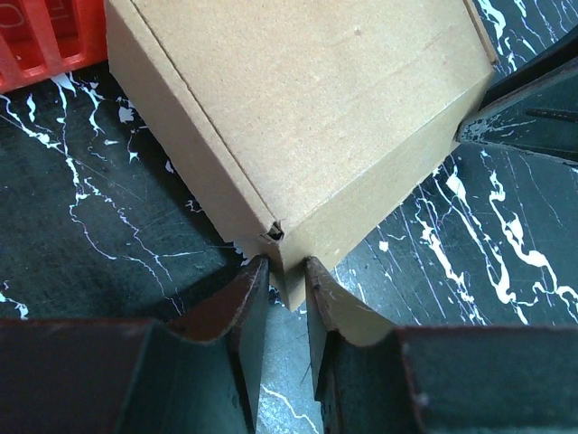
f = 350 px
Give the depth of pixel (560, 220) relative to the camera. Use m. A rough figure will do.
0.28 m.
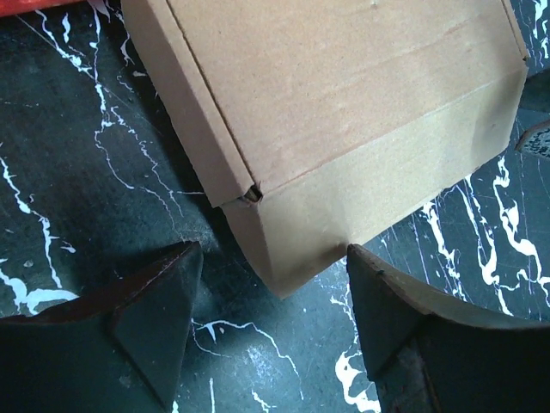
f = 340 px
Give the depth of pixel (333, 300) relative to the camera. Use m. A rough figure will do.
0.18 m.
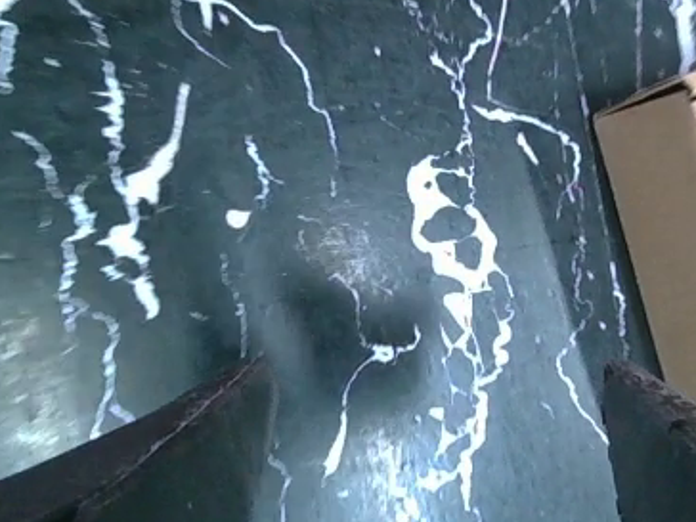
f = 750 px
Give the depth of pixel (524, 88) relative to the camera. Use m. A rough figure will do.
0.23 m.
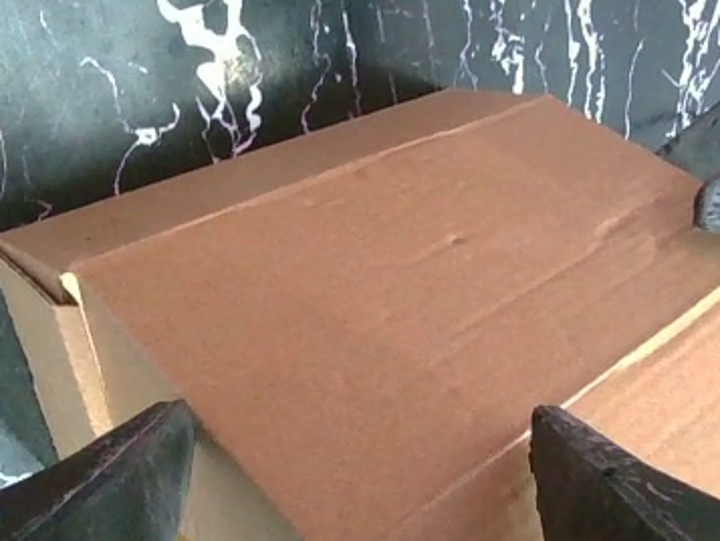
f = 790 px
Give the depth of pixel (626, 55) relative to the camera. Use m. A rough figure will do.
0.39 m.
